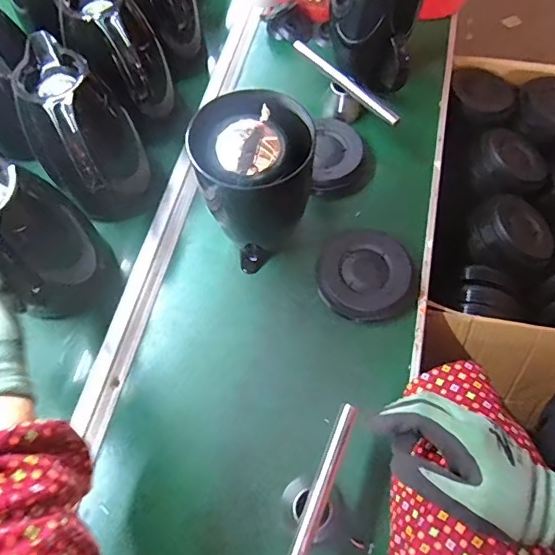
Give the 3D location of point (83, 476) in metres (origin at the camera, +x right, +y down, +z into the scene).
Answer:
(-0.154, 0.158, 0.396)

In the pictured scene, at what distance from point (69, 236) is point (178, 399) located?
0.729 ft

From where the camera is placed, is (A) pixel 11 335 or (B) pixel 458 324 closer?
(A) pixel 11 335

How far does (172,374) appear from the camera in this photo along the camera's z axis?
58.1cm

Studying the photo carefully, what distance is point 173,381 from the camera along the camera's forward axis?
57.7 centimetres

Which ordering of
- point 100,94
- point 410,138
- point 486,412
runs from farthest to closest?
1. point 410,138
2. point 100,94
3. point 486,412

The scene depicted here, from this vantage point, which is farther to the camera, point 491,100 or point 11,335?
point 491,100

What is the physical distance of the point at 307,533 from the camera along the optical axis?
17.66 inches

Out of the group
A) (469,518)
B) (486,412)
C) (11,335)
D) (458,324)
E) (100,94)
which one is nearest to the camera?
(469,518)

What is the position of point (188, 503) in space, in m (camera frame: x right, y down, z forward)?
(-0.092, 0.236, 0.517)

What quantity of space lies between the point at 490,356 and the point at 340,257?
247 mm

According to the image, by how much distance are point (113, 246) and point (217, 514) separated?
367 millimetres

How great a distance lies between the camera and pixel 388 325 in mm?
575

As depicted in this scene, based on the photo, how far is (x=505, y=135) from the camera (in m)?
0.756

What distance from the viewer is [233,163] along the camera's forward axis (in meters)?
0.509

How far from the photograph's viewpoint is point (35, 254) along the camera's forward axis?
51.3cm

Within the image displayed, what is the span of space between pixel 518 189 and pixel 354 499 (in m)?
0.518

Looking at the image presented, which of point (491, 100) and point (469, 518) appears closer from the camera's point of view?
point (469, 518)

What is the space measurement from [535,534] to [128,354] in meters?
0.449

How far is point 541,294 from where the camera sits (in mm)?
679

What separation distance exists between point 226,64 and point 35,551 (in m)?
0.730

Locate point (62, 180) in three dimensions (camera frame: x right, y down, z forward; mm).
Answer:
(-267, -122, 604)

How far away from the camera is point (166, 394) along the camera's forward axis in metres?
0.570
